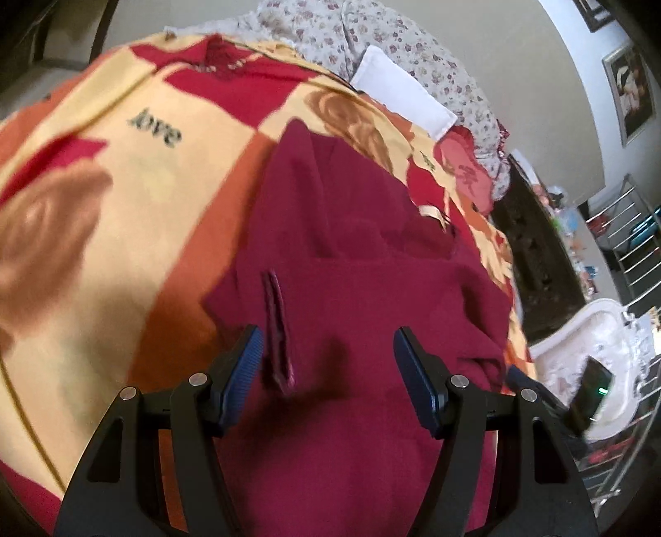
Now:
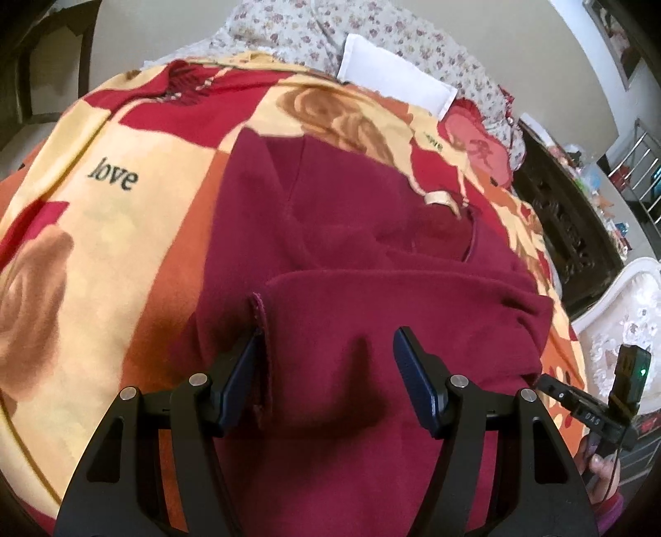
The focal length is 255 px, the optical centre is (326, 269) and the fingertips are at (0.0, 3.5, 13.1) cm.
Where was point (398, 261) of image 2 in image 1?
[398, 257]
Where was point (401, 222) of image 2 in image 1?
[399, 226]
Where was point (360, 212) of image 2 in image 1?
[370, 211]
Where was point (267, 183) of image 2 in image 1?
[310, 171]
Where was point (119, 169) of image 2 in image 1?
[163, 123]
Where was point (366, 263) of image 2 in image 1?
[374, 252]
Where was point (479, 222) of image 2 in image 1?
[459, 239]
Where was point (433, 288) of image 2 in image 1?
[422, 282]
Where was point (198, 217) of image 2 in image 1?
[234, 187]
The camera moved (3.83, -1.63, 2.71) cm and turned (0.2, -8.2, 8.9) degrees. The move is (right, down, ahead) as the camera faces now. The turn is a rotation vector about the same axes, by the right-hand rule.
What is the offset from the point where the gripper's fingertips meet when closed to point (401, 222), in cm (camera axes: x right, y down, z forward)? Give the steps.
In image 1: (399, 226)
Lens distortion: small
Corrected for the turn = (399, 226) rotated by (-0.2, 8.2, -8.9) degrees = (432, 210)
Disparity in x = 432 - 401 = 31 px
Pixels from centre = 432 - 326 = 106 px
Depth = (focal length * move right - pixels from centre * move ahead) / disparity = (255 * 3.83 - 106 * 2.71) / 31 = (976.65 - 287.26) / 31 = 689.39 / 31 = 22.2 cm
Right of the camera: about 6.8 cm
Down from the camera: about -4.4 cm
From the fingertips = (right, down, depth) - fingertips = (6.8, -4.4, 22.2) - (0.0, 3.5, 13.1) = (6.8, -7.9, 9.1) cm
Would the fingertips close on that exact spot? no
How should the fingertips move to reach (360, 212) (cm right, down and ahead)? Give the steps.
In image 1: (370, 211)
Lens distortion: small
Corrected for the turn = (370, 211) rotated by (-0.2, 8.2, -8.9) degrees = (399, 201)
Disparity in x = 399 - 360 = 39 px
Pixels from centre = 399 - 326 = 73 px
Depth = (focal length * move right - pixels from centre * move ahead) / disparity = (255 * 3.83 - 73 * 2.71) / 39 = (976.65 - 197.83) / 39 = 778.82 / 39 = 20.0 cm
Right of the camera = (x - centre x) * depth / focal length = (360 - 326) * 20.0 / 255 = 2.7 cm
Down from the camera = (y - centre y) * depth / focal length = (212 - 269) * 20.0 / 255 = -4.5 cm
From the fingertips = (right, down, depth) - fingertips = (2.7, -4.5, 20.0) - (0.0, 3.5, 13.1) = (2.7, -8.0, 6.9) cm
Would the fingertips close on that exact spot? no
